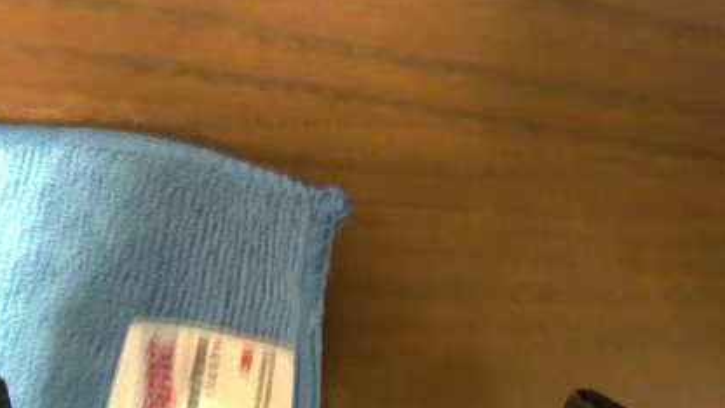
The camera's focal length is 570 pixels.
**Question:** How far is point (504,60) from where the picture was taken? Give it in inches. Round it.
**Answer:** 5

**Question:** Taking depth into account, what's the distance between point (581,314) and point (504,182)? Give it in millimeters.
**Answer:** 31

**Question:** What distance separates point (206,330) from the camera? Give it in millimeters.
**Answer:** 109

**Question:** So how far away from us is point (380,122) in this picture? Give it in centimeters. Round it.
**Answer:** 12

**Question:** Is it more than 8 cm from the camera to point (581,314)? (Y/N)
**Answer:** Y

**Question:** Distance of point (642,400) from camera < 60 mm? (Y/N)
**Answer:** N

